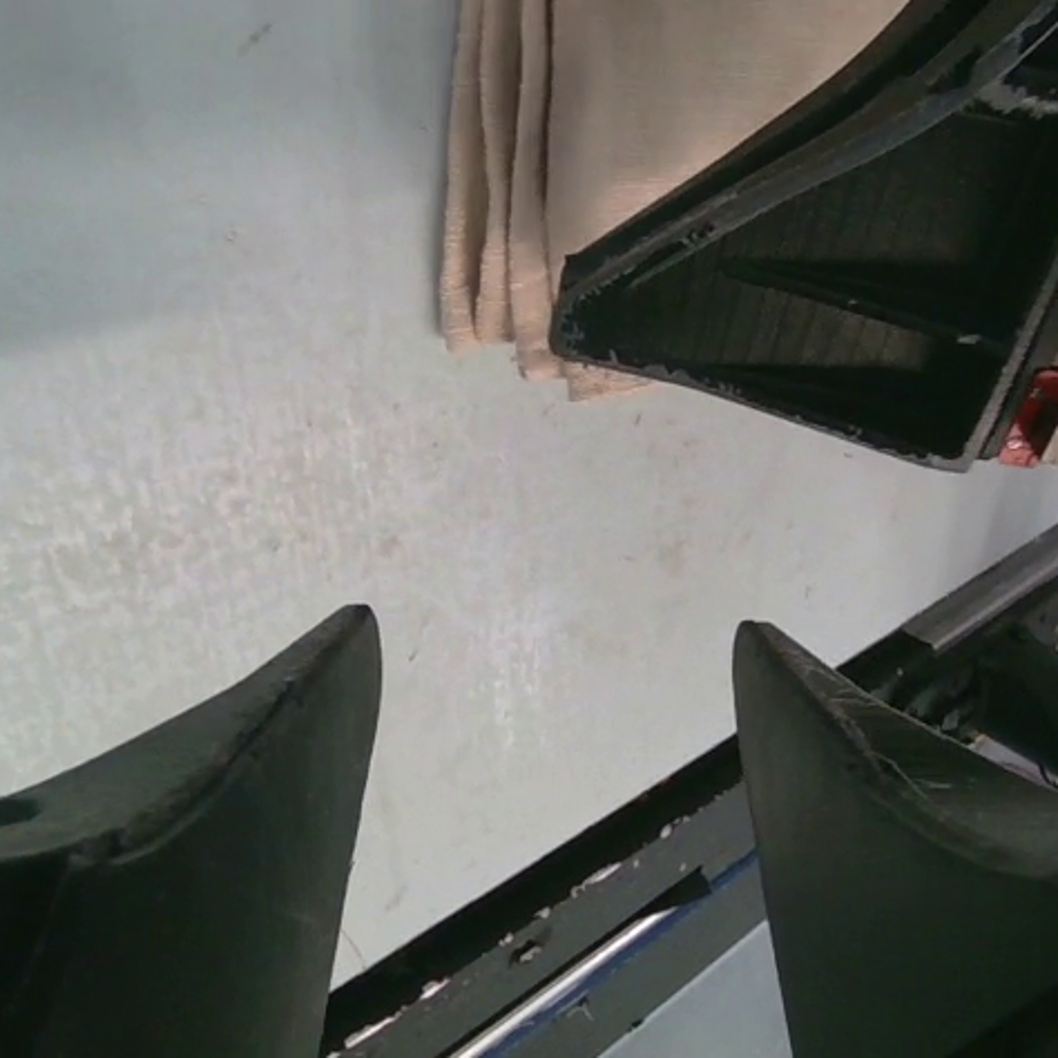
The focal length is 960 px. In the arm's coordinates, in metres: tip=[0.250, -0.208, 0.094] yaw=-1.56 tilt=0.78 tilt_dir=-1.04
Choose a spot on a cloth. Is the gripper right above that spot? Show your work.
Cloth: pixel (619, 81)
Spot straight below the gripper: (293, 459)
Gap right in the picture ≈ 0.092 m
Gap up in the picture ≈ 0.069 m
Picture right, in the arm's axes = (cos(yaw), sin(yaw)) = (cos(-1.56), sin(-1.56)) = (0.011, -1.000)
Picture up, in the arm's axes = (-sin(yaw), cos(yaw)) = (1.000, 0.011)
Move = gap right · picture right + gap up · picture up = 0.092 · (0.011, -1.000) + 0.069 · (1.000, 0.011) = (0.070, -0.091) m
New position = tip + move = (0.250, -0.208) + (0.070, -0.091) = (0.320, -0.299) m
Distance to move = √(0.070² + (-0.091)²) = 0.115 m
Lined up (within 0.02 m)? 0.115 ≥ 0.02, so no
